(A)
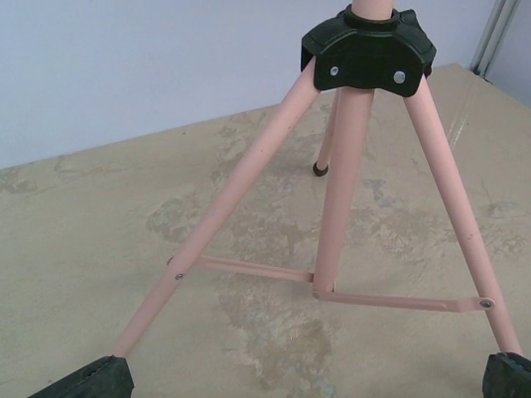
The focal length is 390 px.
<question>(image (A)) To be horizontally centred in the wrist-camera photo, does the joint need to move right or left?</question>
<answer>Left</answer>
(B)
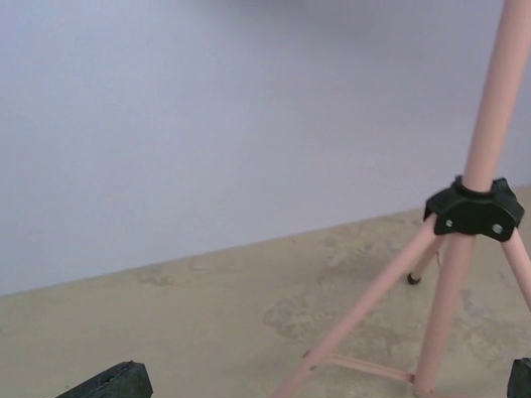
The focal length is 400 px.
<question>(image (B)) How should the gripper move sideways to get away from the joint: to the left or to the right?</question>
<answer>Left</answer>
